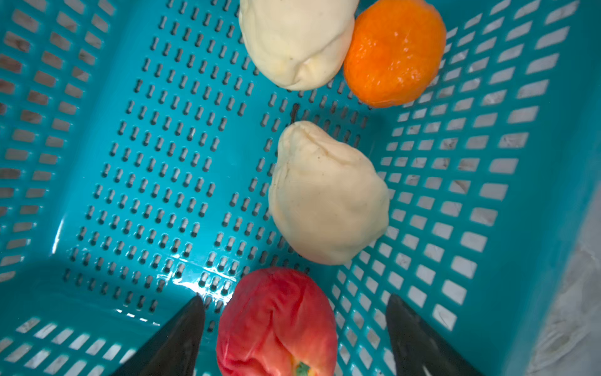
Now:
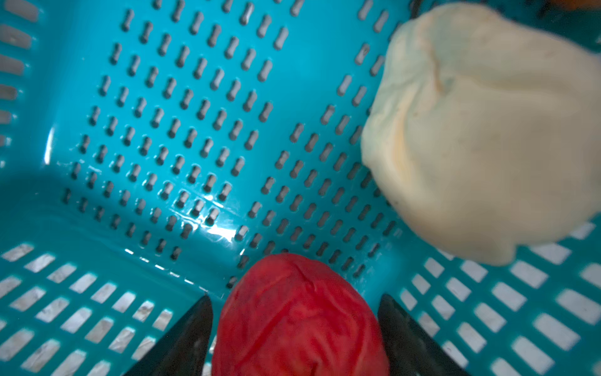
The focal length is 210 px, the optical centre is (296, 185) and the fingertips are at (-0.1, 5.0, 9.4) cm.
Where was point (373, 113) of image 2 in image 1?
[272, 184]
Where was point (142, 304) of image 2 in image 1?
[126, 351]
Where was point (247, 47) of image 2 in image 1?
[194, 152]
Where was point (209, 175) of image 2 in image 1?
[175, 240]
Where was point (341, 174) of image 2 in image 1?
[270, 222]
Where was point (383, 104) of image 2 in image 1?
[272, 179]
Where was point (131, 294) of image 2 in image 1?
[117, 345]
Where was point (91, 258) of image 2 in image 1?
[85, 321]
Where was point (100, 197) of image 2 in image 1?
[92, 271]
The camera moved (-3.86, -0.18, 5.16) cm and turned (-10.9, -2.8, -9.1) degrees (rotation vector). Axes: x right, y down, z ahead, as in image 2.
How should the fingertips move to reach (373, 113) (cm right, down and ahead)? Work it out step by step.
Same point in image 1: (272, 184)
Lens distortion: small
Corrected for the turn = (272, 184) rotated by (10.9, 2.8, 9.1) degrees = (286, 141)
Disparity in x = 286 - 373 = -87 px
Pixels from centre = 286 - 296 = -10 px
Depth = (focal length · move right - pixels from centre · move ahead) / disparity = (210 · (-3.86) - (-10) · 5.16) / (-87) = (-810.6 - (-51.6)) / (-87) = -759 / (-87) = 8.7 cm
Right of the camera ≈ 3.2 cm
Down from the camera ≈ -2.8 cm
Offset = (right, down, depth) - fingertips = (3.2, -2.8, 8.7) - (-0.1, 5.0, 9.4) = (3.3, -7.8, -0.7) cm
Between the fingers? no
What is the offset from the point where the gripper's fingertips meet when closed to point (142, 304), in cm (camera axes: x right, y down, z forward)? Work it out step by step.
Same point in image 1: (126, 351)
Lens distortion: small, but non-square pixels can throw off triangulation
Depth ≈ 11.9 cm
Right of the camera ≈ -8.7 cm
Down from the camera ≈ 6.3 cm
Offset = (right, down, depth) - fingertips = (-8.7, 6.3, 11.9) - (-0.1, 5.0, 9.4) = (-8.6, 1.3, 2.5) cm
Between the fingers? no
